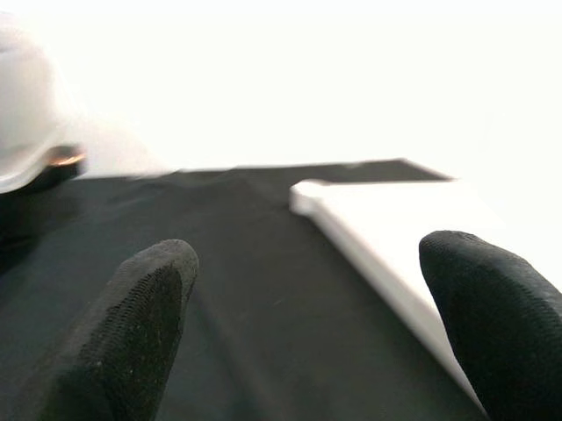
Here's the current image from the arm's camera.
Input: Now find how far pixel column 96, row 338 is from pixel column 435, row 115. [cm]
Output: around 87.1 cm
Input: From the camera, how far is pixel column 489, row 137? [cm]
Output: around 82.4 cm
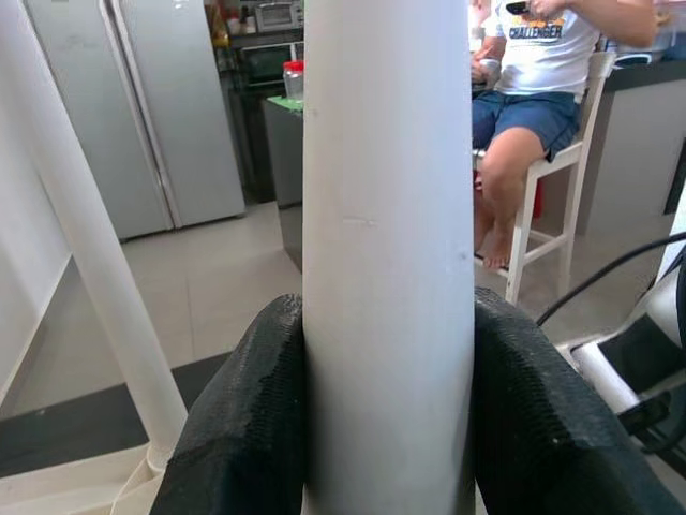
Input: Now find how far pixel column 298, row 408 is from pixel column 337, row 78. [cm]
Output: around 5.2 cm
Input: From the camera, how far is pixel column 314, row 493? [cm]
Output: around 7.4 cm
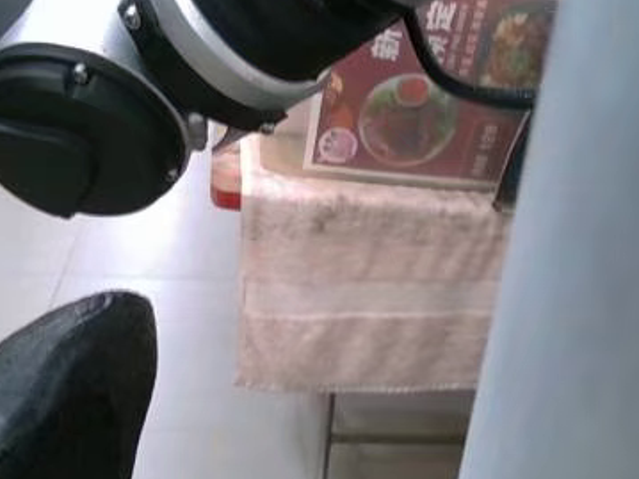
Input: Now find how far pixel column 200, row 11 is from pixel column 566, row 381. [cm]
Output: around 13.7 cm
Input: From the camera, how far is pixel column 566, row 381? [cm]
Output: around 7.1 cm
